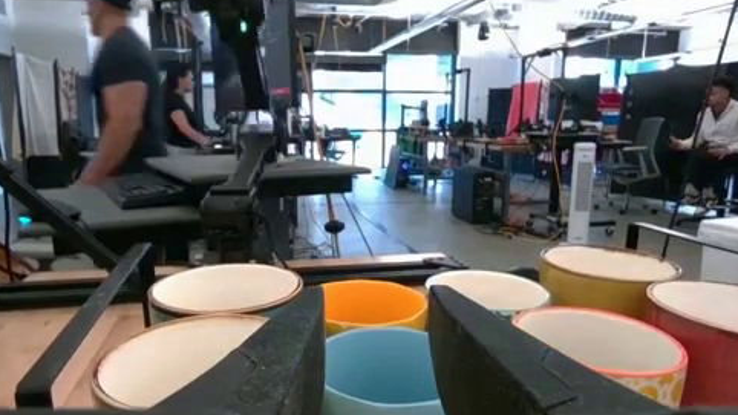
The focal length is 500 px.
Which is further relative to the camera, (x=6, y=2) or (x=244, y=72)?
(x=6, y=2)

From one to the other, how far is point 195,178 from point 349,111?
4.997 m

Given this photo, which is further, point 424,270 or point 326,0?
point 326,0

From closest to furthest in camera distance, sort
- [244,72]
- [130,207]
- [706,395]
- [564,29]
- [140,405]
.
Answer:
1. [140,405]
2. [706,395]
3. [244,72]
4. [130,207]
5. [564,29]

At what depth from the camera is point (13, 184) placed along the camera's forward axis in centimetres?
64.1

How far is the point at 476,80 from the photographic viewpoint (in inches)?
242.40

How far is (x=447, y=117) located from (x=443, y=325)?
621.4 centimetres

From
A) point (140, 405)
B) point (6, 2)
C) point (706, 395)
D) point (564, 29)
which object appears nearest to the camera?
point (140, 405)

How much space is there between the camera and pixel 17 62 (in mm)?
4778

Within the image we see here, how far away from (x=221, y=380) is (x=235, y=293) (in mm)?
250

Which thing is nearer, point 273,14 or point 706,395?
point 706,395

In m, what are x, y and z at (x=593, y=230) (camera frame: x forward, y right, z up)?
(4.749, 2.066, -0.216)

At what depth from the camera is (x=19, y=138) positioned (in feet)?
15.595

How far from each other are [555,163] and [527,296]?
4.968 m

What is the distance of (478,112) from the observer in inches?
242.42

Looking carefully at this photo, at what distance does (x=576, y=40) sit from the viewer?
5.857 m

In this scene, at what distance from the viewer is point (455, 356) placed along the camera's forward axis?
89 millimetres

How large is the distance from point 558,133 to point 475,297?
16.425 feet

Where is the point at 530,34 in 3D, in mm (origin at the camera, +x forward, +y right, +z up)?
(6074, 1900, 2048)

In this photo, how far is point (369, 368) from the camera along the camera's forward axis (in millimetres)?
302

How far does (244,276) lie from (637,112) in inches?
244.10

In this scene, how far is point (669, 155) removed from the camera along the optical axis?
208.57 inches

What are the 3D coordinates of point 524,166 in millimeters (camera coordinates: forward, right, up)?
(5592, 1688, 449)
